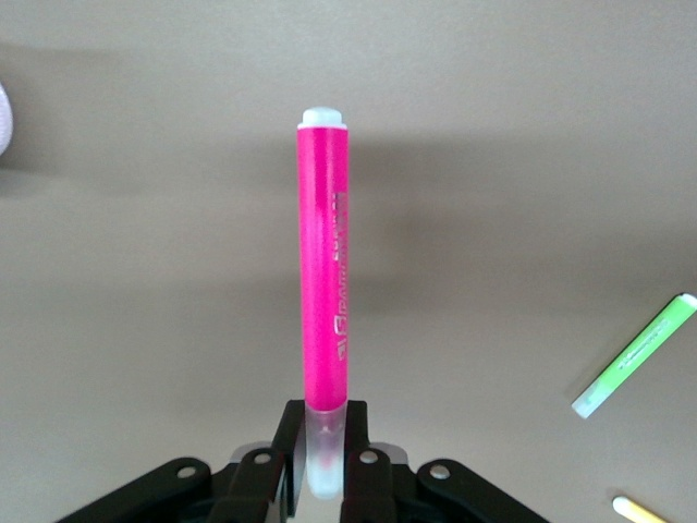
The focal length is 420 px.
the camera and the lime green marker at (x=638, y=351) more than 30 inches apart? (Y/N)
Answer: N
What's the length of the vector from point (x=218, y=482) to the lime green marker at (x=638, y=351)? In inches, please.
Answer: approx. 13.5 inches
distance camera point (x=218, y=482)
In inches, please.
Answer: approx. 4.5 inches
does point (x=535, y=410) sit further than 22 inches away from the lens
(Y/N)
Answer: N
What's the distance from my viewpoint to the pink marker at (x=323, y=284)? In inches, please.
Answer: approx. 5.1 inches
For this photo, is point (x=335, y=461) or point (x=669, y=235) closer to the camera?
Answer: point (x=335, y=461)
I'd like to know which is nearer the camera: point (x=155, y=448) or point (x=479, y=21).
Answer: point (x=479, y=21)
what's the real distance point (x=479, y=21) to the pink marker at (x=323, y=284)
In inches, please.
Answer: approx. 8.5 inches
